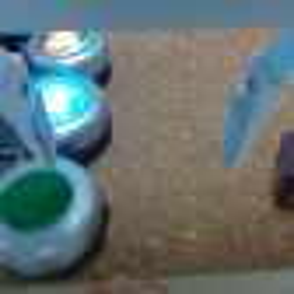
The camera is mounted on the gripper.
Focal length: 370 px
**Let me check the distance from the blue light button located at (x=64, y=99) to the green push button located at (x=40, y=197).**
The distance separating the blue light button located at (x=64, y=99) and the green push button located at (x=40, y=197) is roughly 7.9 cm.

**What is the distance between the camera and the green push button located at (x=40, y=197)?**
The estimated depth of the green push button located at (x=40, y=197) from the camera is 21.2 cm.

